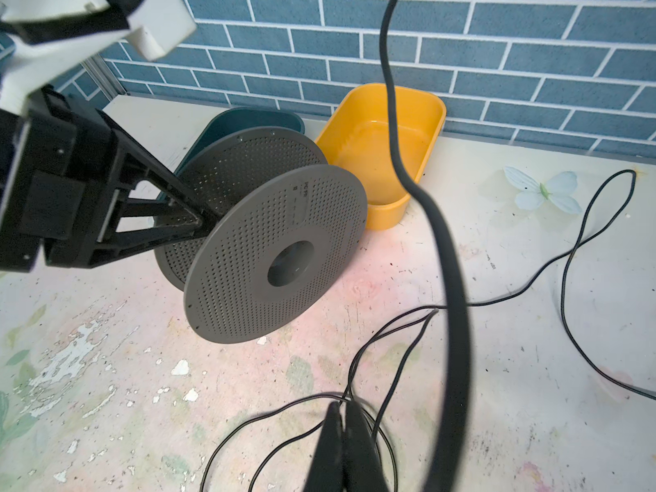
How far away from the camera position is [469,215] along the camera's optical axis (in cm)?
40.1

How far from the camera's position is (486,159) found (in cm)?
45.2

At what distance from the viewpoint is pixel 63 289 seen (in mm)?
422

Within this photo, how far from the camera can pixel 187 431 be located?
30.3cm

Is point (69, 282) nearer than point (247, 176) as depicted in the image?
No

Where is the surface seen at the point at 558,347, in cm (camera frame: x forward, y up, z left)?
(29.7, -10.8, -26.2)

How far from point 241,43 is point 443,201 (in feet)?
1.488

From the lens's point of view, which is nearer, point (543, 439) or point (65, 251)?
point (65, 251)

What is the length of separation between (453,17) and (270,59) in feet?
1.038

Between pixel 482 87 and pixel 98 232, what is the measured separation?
52.7 cm

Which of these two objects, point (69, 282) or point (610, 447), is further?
point (69, 282)

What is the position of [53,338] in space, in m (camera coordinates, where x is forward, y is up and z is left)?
(0.382, -0.116, 0.364)

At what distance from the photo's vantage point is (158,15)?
13.9cm

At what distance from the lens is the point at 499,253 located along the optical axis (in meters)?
0.365

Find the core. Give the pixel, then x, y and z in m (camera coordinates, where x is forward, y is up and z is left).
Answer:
(329, 222), at (0.268, 0.020, -0.003)

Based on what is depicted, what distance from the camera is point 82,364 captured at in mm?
358

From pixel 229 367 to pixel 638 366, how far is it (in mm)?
456

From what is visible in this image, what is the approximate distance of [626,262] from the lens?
337mm
